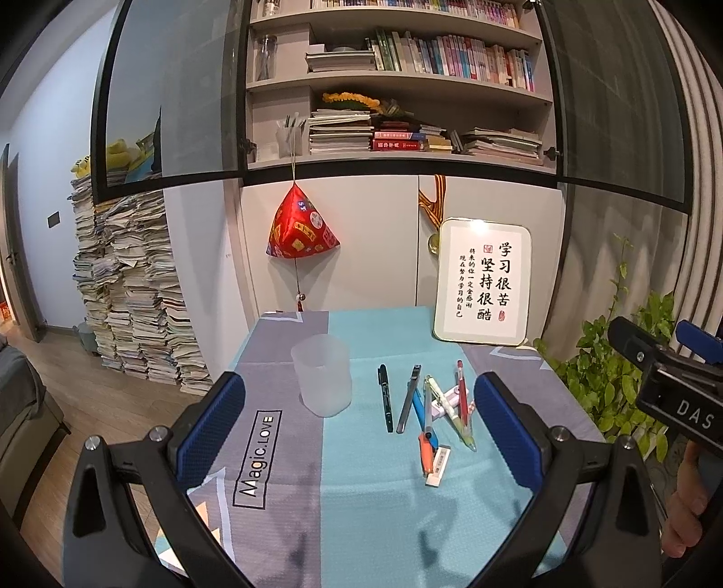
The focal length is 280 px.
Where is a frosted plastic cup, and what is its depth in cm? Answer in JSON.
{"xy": [317, 391], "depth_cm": 34.1}
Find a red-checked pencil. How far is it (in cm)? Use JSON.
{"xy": [460, 372], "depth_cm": 39.5}
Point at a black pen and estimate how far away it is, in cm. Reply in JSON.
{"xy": [382, 368], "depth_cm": 45.1}
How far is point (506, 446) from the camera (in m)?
0.08
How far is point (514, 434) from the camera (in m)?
0.07
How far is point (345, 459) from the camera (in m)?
0.30
